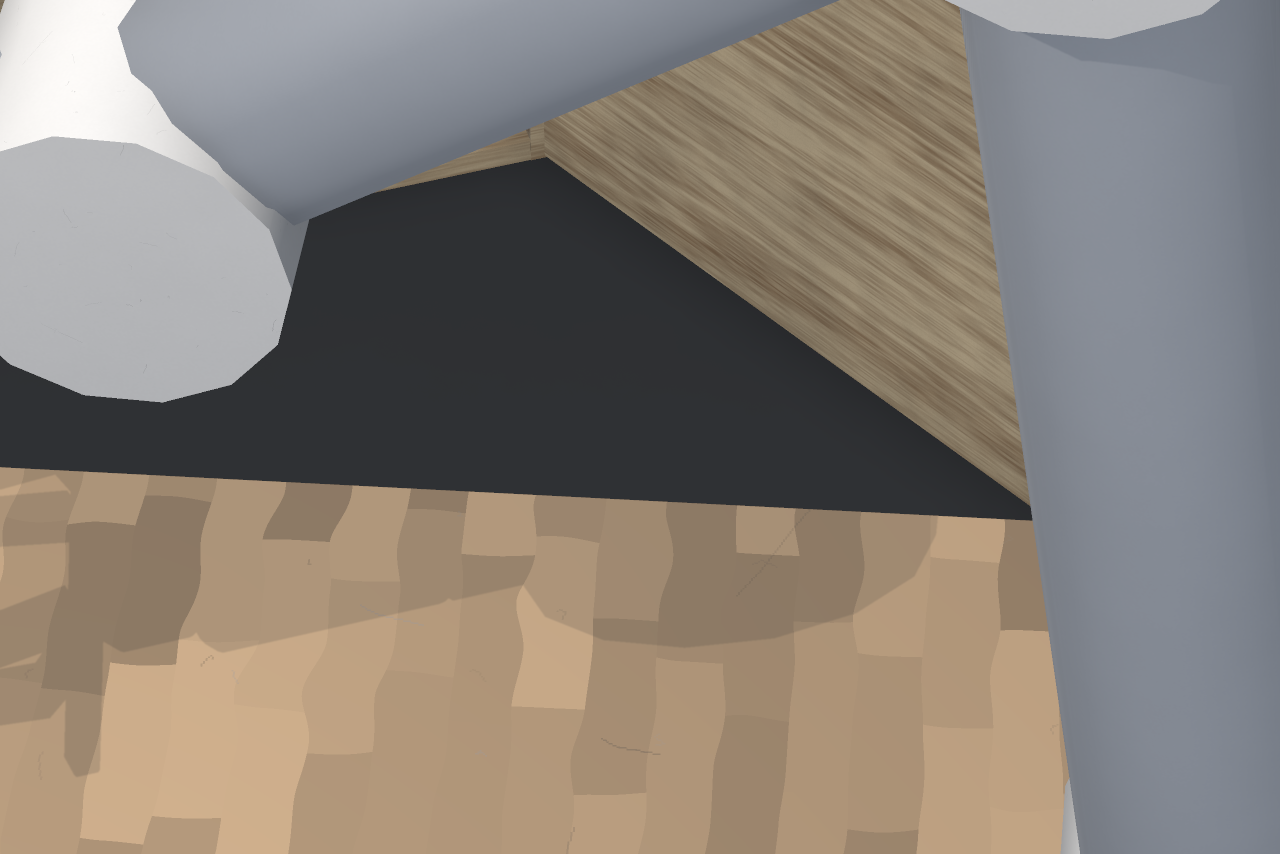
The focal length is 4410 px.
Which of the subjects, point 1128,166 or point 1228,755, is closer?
point 1128,166

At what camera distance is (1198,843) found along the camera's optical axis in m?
1.10

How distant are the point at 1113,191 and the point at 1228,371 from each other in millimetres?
65

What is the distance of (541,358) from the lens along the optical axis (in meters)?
2.49

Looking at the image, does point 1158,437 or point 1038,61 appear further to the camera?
point 1158,437

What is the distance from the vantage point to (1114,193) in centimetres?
94.3

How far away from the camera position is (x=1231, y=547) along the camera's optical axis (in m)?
1.02

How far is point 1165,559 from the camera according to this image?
1024mm

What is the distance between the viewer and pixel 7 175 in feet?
3.43

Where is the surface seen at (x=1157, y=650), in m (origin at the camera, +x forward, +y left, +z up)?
(1.046, -0.123, -0.053)

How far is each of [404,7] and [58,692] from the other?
499mm

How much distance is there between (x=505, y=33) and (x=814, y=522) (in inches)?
20.85

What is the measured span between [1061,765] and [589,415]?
1.07 meters

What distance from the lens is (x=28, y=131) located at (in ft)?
3.42

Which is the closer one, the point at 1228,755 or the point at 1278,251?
the point at 1278,251

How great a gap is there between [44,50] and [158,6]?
32 millimetres

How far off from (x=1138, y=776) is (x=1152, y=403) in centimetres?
13.4

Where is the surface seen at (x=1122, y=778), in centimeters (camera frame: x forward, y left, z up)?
(108.9, -11.9, -8.7)

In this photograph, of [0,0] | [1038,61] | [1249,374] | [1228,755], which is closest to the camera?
[1038,61]

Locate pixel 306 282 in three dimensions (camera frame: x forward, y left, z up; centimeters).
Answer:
(253.6, 19.2, 8.3)

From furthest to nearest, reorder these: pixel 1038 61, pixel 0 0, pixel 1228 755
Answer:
pixel 0 0 → pixel 1228 755 → pixel 1038 61

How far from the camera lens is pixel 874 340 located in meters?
2.44

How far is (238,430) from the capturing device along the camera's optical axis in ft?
8.05
